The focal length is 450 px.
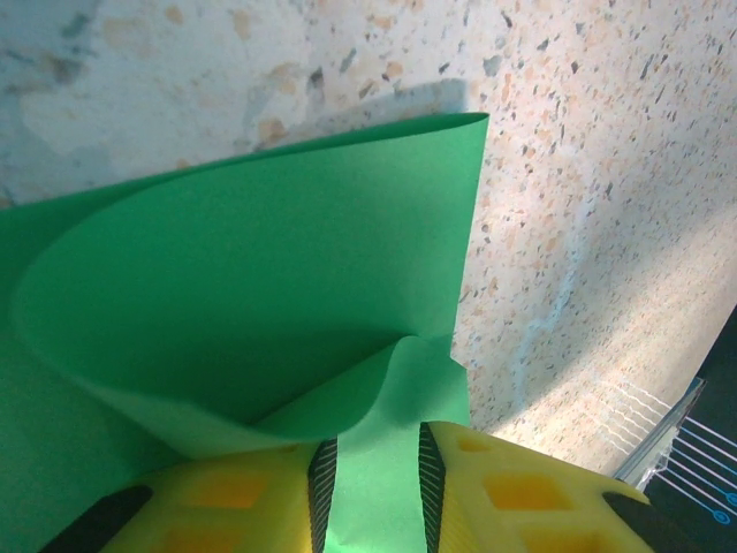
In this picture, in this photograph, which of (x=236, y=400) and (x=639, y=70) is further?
(x=639, y=70)

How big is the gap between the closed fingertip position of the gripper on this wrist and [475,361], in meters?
0.042

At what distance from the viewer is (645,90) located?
11.7cm

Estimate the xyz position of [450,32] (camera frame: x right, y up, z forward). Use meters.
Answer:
(0.013, 0.037, 0.068)

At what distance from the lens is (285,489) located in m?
0.062

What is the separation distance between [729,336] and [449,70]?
625mm

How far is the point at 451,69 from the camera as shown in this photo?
7.1 centimetres

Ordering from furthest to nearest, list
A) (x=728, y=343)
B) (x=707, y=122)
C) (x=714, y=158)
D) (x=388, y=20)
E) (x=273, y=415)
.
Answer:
(x=728, y=343), (x=714, y=158), (x=707, y=122), (x=273, y=415), (x=388, y=20)

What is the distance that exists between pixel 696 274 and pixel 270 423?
0.275 m

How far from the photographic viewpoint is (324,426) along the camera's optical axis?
0.276 feet

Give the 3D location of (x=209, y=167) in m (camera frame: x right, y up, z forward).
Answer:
(-0.019, 0.013, 0.053)

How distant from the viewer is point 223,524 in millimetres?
55

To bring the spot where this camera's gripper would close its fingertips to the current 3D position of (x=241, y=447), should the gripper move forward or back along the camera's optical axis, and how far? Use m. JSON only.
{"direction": "back", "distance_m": 0.017}

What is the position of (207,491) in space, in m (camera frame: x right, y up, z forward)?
(-0.022, -0.030, 0.062)

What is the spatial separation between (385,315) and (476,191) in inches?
1.15

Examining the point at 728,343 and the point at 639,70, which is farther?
the point at 728,343

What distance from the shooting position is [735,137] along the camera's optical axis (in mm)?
186

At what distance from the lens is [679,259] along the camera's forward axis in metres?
0.217

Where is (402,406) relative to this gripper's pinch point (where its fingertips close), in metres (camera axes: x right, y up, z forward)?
(0.007, 0.004, 0.012)

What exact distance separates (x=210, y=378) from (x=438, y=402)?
0.191ft

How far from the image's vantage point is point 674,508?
62.0 cm

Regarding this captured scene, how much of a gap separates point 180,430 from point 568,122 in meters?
0.100

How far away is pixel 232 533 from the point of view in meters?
0.053

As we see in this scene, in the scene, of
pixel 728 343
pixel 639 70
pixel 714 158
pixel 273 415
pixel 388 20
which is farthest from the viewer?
pixel 728 343

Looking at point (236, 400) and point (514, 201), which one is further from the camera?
point (514, 201)

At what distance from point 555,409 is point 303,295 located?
16.2 cm

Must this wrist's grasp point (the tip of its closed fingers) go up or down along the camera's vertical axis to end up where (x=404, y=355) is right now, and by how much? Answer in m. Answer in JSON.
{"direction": "up", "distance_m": 0.017}
